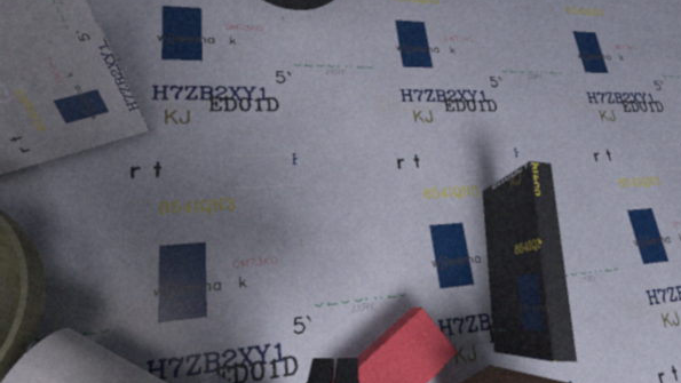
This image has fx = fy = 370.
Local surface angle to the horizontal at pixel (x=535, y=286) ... 90 degrees
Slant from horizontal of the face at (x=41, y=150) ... 32 degrees
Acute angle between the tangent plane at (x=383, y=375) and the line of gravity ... 90 degrees
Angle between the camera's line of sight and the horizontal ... 69 degrees
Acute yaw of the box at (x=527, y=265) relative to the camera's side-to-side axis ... 88 degrees
